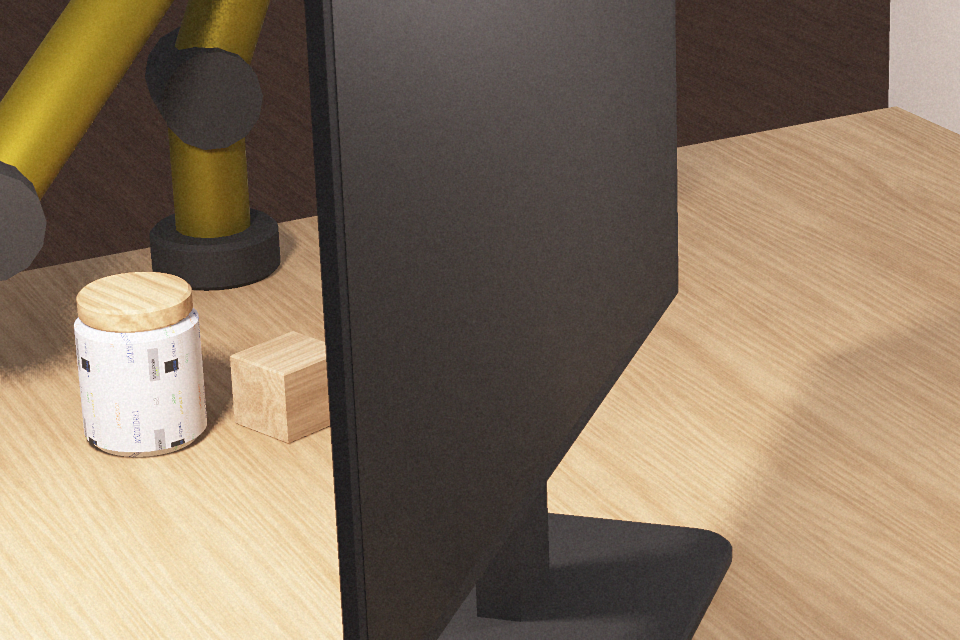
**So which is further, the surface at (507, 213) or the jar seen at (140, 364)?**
The jar seen at (140, 364) is further.

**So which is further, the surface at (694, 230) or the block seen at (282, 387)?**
The surface at (694, 230) is further.

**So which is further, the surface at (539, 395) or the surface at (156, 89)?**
The surface at (156, 89) is further.

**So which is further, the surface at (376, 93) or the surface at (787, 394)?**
The surface at (787, 394) is further.

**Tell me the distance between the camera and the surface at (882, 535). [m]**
Depth: 1.63 m.

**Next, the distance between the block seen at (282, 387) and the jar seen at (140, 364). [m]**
Straight line: 0.09 m.

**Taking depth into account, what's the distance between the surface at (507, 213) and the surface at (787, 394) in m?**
About 0.47 m, straight-line.

